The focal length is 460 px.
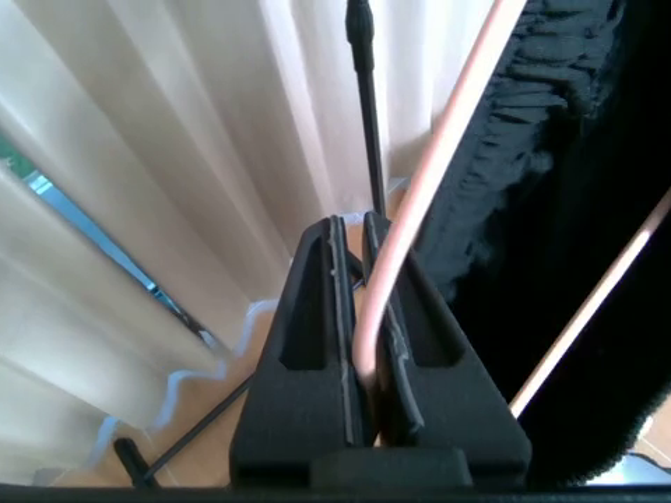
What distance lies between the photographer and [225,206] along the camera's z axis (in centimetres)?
90.6

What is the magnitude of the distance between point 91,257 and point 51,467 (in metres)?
0.642

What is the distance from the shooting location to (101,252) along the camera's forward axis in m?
0.756

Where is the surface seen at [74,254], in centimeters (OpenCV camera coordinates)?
(-42.9, 0.6, 73.0)

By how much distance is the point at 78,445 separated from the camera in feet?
3.523

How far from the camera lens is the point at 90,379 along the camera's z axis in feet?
3.005

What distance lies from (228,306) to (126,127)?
565 mm

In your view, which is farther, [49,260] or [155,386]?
[155,386]

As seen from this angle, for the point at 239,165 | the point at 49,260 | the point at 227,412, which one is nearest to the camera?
the point at 49,260

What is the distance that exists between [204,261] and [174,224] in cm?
15.2

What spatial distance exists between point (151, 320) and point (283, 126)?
0.488m

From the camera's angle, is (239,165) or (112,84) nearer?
(112,84)

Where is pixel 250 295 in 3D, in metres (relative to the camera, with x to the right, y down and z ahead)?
(-0.232, 0.121, 1.243)

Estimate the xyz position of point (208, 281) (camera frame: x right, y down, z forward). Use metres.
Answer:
(-0.295, 0.070, 1.050)

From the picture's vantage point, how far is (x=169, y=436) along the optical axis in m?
1.163

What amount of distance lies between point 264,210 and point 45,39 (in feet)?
2.020

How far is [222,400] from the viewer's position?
3.902 ft

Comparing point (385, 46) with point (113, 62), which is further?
point (385, 46)

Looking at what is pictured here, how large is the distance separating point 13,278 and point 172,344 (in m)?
0.399

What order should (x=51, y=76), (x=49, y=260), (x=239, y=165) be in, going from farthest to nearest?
1. (x=239, y=165)
2. (x=49, y=260)
3. (x=51, y=76)

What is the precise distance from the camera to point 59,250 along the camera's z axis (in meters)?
0.711

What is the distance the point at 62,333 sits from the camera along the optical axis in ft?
2.739

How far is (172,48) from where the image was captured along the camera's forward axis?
0.679 meters
